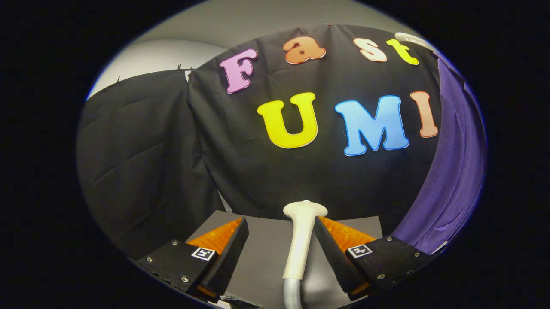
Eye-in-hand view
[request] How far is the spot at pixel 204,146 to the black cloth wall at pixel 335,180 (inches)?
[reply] 33.3
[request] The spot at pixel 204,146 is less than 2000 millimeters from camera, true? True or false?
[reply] True
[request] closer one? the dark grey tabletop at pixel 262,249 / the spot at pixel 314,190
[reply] dark grey tabletop at pixel 262,249
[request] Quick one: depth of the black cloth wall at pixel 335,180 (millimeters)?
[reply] 742
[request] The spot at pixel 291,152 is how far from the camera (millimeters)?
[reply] 792
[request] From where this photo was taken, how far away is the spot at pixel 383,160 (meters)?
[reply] 0.590
